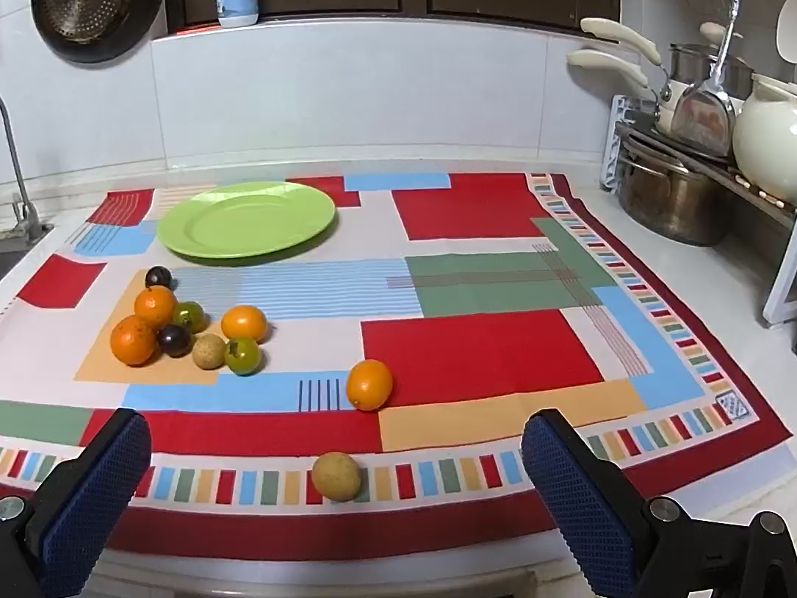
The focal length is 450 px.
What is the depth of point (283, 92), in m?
0.602
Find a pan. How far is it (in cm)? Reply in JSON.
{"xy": [99, 8], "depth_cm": 47.8}
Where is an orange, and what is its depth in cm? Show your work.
Pixel: (368, 383)
Edge pixels: (369, 359), (369, 411)
Span in the image = 411 - 359 = 52 px
Actual span ≈ 3.4 cm
Distance from the camera = focal length · actual span / span in the image = 450 · 3.4 / 52 = 29.4 cm
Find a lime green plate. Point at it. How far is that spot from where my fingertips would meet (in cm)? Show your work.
Where the fingertips would meet: pixel (340, 401), depth ≈ 12.9 cm
Lime green plate: pixel (242, 220), depth ≈ 55.8 cm
Forward = object depth - fingertip depth = 55.8 - 12.9 = 42.9 cm
Right of the fingertips ≈ -12.0 cm
Down from the fingertips ≈ -10.7 cm
Distance = √(forward² + right² + down²) = √(42.9² + (-12.0)² + (-10.7)²) = 45.8 cm
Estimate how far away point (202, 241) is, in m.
0.513
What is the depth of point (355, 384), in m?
0.291
